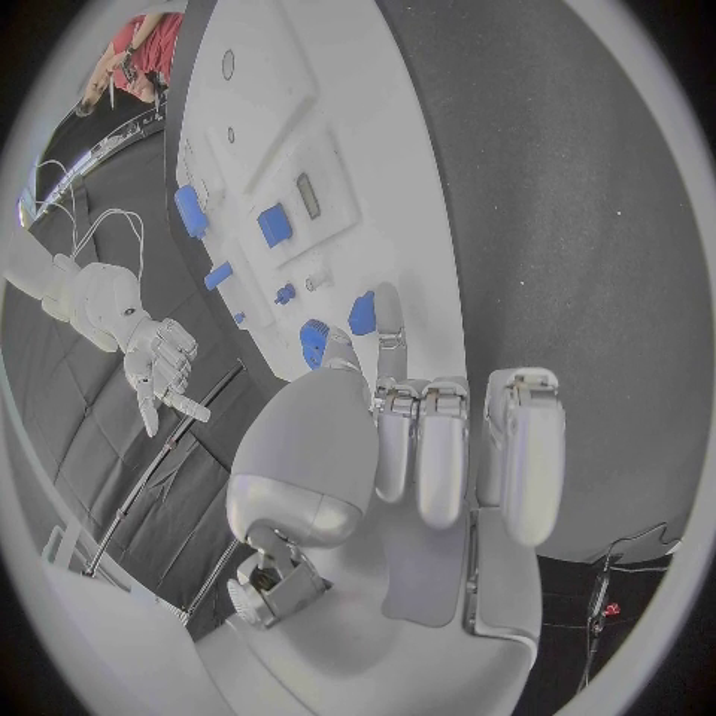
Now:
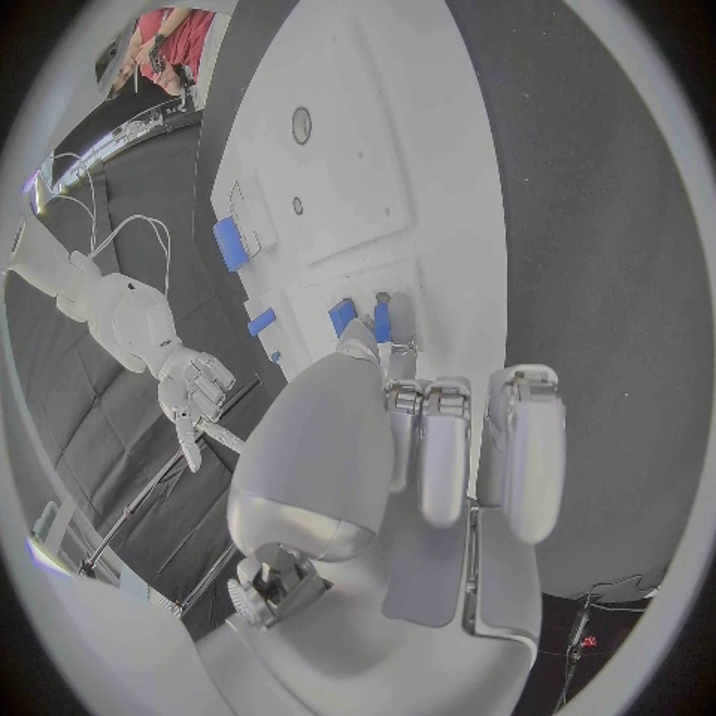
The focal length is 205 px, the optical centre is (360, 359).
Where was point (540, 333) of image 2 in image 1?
[479, 149]
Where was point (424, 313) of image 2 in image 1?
[342, 179]
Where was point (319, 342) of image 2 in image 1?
[271, 280]
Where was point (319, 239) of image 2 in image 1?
[248, 156]
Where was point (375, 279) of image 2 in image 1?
[292, 165]
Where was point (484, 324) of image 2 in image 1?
[406, 160]
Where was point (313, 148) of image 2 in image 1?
[237, 76]
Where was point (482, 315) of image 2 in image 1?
[401, 149]
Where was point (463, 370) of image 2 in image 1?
[400, 236]
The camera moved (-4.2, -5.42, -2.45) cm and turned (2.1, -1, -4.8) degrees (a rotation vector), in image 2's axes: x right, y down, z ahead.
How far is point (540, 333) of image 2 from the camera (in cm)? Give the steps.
Match in image 1: (479, 149)
Lens distortion: too large to triangulate
Depth by eye: about 8.7 cm
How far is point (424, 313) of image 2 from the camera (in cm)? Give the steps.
Match in image 1: (342, 179)
Lens distortion: too large to triangulate
Depth by eye: about 12.5 cm
